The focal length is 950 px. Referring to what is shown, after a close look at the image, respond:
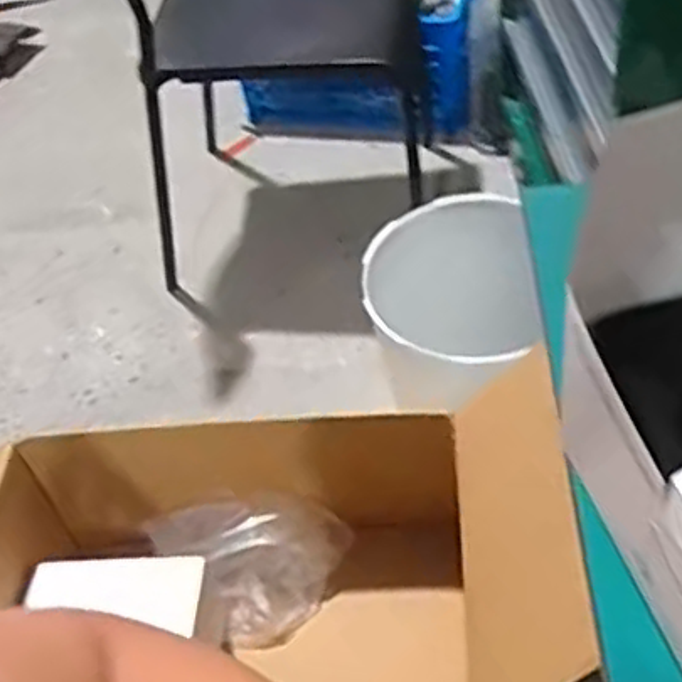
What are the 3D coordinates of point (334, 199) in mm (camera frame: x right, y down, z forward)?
(-11, -257, 1719)

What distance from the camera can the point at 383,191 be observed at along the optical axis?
1.684m

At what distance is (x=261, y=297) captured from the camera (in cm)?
165.5

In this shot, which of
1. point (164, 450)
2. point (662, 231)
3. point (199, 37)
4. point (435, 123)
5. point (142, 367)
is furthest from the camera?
point (435, 123)

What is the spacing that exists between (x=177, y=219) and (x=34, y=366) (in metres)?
0.346

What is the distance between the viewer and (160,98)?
1.424 metres

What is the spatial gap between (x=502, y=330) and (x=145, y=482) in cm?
57.3

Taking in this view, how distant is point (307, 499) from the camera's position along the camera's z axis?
127.2cm

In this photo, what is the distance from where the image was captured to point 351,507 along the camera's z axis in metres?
1.268

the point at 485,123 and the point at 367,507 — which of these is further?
the point at 485,123

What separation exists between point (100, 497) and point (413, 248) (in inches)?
20.50

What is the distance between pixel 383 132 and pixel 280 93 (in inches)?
9.41

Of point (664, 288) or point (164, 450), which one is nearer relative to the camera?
point (664, 288)

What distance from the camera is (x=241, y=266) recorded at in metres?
1.703

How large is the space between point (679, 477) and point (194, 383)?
4.267ft

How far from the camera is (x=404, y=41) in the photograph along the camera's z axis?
5.411 ft

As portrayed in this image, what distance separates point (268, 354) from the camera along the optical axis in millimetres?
1592

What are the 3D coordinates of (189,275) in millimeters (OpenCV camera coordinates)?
(-260, -116, 1679)

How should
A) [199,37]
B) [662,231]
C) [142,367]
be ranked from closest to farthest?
1. [662,231]
2. [199,37]
3. [142,367]

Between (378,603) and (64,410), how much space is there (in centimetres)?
65.1

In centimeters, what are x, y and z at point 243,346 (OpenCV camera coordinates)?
(-16.0, 0.6, 161.5)

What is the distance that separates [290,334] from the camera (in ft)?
5.277

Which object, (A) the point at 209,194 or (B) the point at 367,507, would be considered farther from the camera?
(A) the point at 209,194
